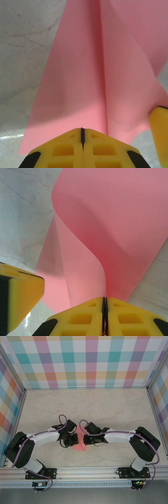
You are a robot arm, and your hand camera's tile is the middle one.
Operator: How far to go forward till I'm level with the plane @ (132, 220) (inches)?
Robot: 1.3
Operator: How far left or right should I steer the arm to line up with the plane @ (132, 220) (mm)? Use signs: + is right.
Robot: +20
